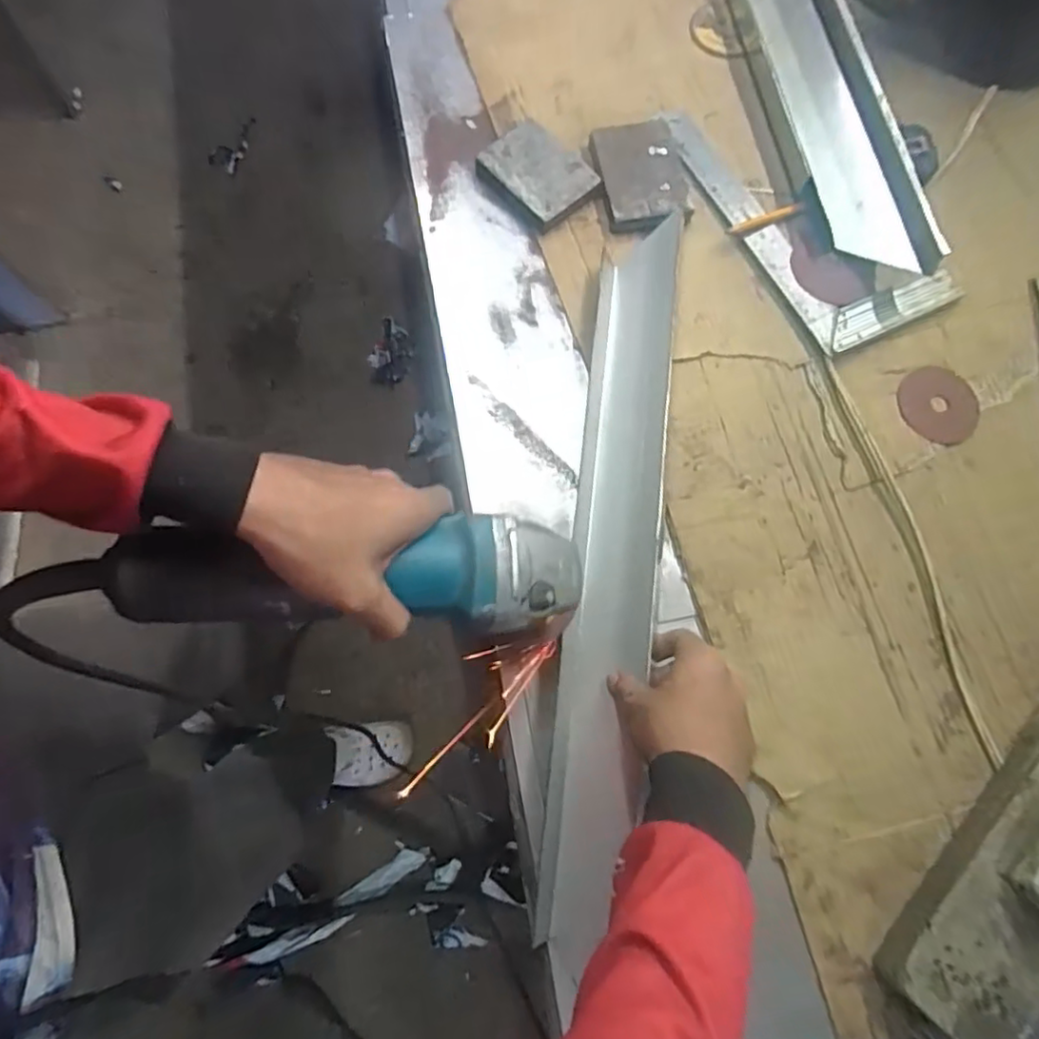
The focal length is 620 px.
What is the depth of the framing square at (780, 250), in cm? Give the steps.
Edges: (663, 116), (960, 296)
True span ≈ 32.5 cm
Span in pixels = √((960 − 663)² + (296 − 116)²) = 347 px
Distance from the camera = focal length × true span / span in pixels = 620 × 32.5 / 347 = 58.1 cm
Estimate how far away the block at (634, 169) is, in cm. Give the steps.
Edges: (625, 124), (654, 227)
True span ≈ 10.0 cm
Span in pixels = √((654 − 625)² + (227 − 124)²) = 107 px
Distance from the camera = focal length × true span / span in pixels = 620 × 10.0 / 107 = 57.9 cm
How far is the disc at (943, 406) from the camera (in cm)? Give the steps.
Edges: (897, 406), (979, 406)
True span ≈ 7.2 cm
Span in pixels = 979 − 897 = 82 px
Distance from the camera = focal length × true span / span in pixels = 620 × 7.2 / 82 = 54.4 cm
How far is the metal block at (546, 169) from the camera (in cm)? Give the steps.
Edges: (499, 137), (575, 209)
True span ≈ 9.8 cm
Span in pixels = √((575 − 499)² + (209 − 137)²) = 105 px
Distance from the camera = focal length × true span / span in pixels = 620 × 9.8 / 105 = 57.9 cm
